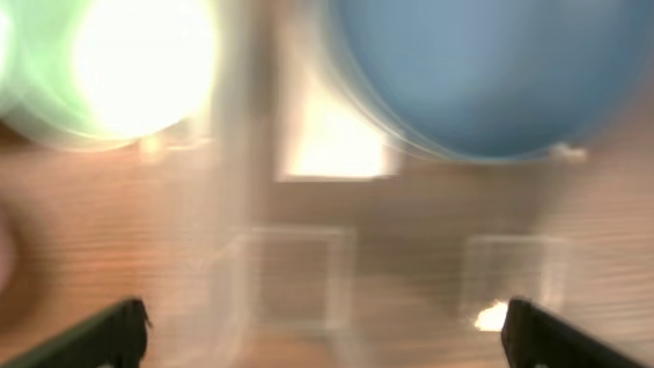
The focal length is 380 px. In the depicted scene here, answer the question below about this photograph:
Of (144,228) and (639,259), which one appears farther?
(639,259)

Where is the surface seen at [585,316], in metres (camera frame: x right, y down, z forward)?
(0.208, 0.107, 0.299)

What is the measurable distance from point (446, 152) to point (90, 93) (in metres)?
0.244

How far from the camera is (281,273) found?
279 mm

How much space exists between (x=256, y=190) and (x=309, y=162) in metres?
0.043

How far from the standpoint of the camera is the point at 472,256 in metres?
0.286

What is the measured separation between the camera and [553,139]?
0.239 meters

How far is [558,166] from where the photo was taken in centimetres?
28.0

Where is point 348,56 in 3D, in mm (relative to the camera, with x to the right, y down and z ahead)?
(15, -88, 259)

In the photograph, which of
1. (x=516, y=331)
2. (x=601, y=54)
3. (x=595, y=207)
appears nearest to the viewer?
(x=516, y=331)

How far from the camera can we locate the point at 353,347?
29.0 cm

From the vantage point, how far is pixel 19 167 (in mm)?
258

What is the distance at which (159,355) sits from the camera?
28.2 centimetres

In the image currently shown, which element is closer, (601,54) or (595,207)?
(601,54)

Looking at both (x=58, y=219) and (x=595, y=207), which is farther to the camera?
(x=595, y=207)

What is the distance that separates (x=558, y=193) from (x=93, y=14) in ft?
1.147

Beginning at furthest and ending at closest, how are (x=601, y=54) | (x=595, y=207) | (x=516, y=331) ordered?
(x=595, y=207) → (x=601, y=54) → (x=516, y=331)

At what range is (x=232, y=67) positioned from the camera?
0.257 metres

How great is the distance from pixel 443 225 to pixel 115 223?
0.239 meters

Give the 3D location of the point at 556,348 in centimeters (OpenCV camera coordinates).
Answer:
(4.5, 3.3, 7.4)

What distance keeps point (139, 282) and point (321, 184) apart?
151 mm

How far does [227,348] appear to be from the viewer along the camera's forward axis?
0.933 feet

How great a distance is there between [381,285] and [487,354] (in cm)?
10.7
